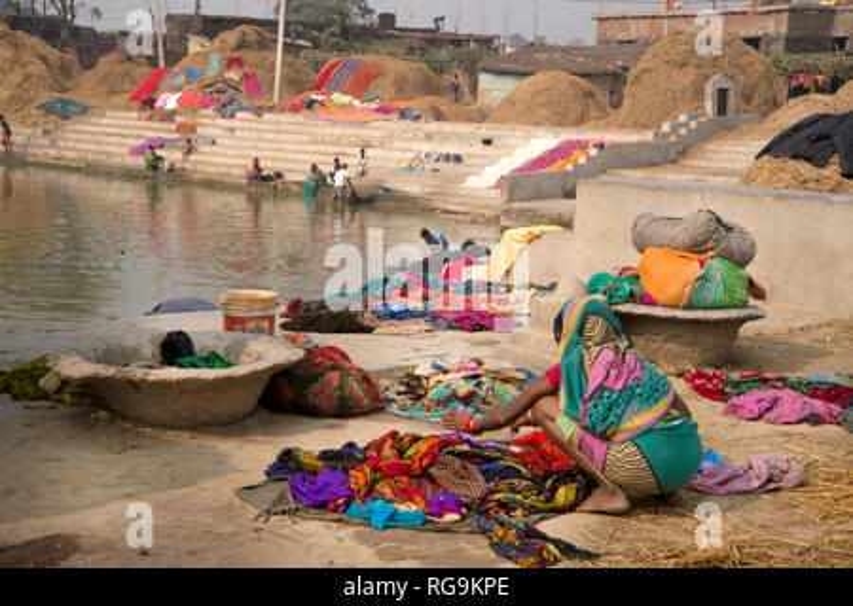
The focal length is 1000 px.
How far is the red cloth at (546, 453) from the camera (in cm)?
451.6
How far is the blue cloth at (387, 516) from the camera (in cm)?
391.4
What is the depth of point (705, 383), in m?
6.154
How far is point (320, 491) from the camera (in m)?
4.105
